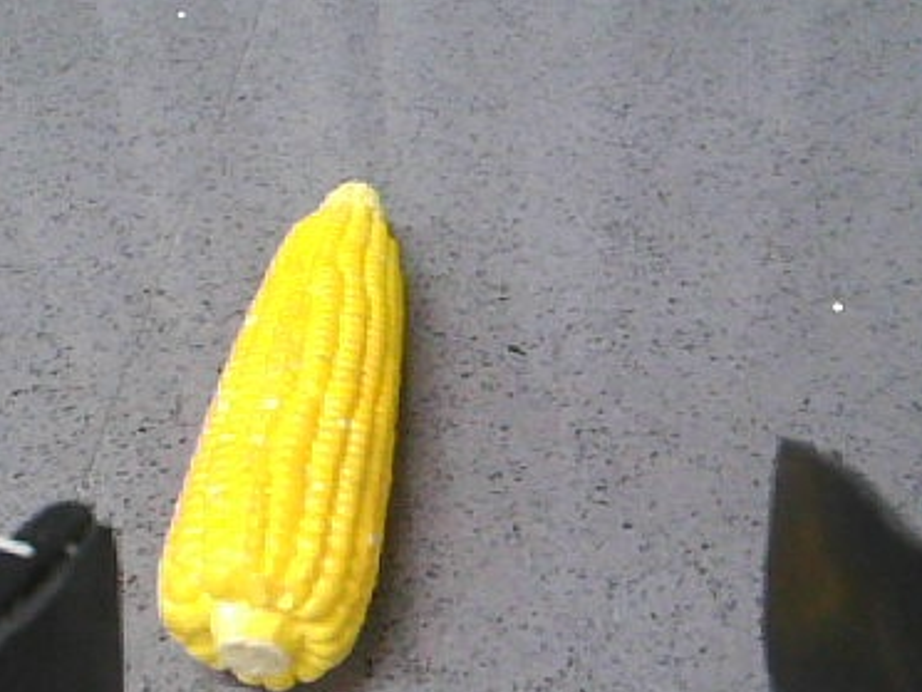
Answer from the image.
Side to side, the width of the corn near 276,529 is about 0.048 m.
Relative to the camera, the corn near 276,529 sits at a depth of 0.277 m.
